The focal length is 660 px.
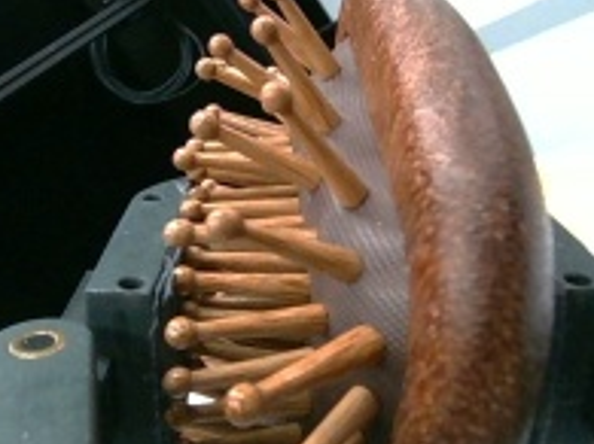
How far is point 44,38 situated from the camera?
137.4 centimetres

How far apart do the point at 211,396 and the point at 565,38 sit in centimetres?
154.0

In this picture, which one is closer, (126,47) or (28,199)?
(28,199)

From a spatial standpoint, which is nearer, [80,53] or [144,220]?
[144,220]

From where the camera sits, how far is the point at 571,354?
8.4 cm

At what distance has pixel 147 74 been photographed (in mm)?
1531

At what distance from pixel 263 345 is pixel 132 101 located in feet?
4.871

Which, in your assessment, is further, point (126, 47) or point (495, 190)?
point (126, 47)

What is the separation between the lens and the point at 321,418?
0.275 ft

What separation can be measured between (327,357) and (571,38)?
1.538m

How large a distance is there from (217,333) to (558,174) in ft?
1.583

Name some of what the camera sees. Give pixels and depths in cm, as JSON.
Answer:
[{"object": "wooden bristle pins", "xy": [266, 266], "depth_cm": 9.2}]

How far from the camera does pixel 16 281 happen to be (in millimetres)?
1306

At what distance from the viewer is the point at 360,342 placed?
0.255 ft

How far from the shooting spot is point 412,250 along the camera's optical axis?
67 millimetres

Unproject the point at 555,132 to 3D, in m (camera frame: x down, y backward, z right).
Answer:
(-0.217, -1.604, 0.619)

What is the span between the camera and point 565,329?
83 mm

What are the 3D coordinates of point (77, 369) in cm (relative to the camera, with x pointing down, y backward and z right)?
(1.5, -6.9, -2.3)
